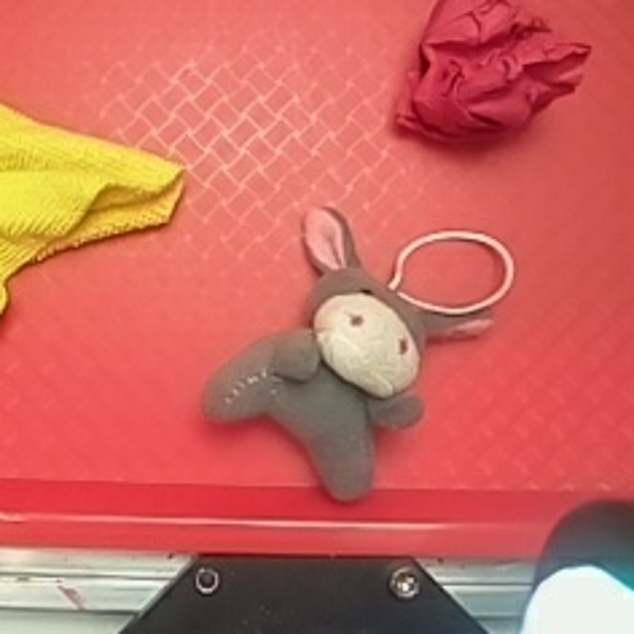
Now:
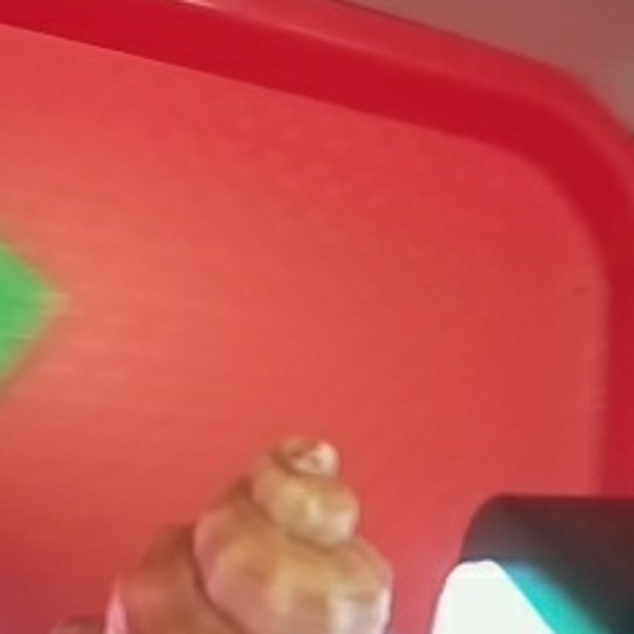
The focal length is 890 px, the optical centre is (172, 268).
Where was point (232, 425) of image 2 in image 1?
out of view
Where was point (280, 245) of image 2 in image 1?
out of view
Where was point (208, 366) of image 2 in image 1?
out of view
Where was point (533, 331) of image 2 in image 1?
out of view
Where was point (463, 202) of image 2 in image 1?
out of view
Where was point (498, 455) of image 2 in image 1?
out of view
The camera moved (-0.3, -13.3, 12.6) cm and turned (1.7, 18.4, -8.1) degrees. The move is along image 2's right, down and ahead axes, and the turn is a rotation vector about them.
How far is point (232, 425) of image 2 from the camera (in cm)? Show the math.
Match in image 1: out of view, so can't triangulate
Depth ≈ 19.9 cm
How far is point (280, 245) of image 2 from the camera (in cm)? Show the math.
Match in image 1: out of view, so can't triangulate
Depth ≈ 20.7 cm
